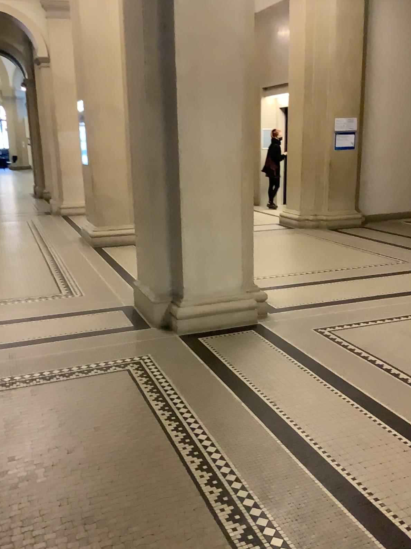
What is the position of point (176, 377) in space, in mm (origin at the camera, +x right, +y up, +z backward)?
(-187, -665, -3578)

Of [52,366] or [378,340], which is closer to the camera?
[52,366]

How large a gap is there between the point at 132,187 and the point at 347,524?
3.19 m

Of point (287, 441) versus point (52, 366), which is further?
point (52, 366)

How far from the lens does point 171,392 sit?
11.0ft

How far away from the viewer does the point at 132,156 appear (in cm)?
445

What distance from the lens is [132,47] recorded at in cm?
416

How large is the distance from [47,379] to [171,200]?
1.62m

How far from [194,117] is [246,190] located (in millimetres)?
774

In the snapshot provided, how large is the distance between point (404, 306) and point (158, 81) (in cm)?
283

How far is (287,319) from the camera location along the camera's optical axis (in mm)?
4652

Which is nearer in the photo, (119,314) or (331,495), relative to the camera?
(331,495)

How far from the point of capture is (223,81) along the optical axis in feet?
13.6

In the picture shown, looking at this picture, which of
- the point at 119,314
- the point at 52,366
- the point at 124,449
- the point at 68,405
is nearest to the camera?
the point at 124,449

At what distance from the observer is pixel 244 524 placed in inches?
85.4

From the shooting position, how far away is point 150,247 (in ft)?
15.3

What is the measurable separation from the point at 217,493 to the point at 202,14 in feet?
10.7

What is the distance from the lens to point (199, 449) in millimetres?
2708

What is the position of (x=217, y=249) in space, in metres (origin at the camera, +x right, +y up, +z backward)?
(0.10, 0.20, -4.44)

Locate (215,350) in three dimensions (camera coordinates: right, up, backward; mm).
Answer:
(73, -557, -4012)

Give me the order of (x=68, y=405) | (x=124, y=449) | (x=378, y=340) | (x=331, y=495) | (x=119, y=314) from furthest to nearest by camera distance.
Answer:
1. (x=119, y=314)
2. (x=378, y=340)
3. (x=68, y=405)
4. (x=124, y=449)
5. (x=331, y=495)

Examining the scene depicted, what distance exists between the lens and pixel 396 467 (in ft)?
8.26

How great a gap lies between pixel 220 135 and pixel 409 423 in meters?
2.49
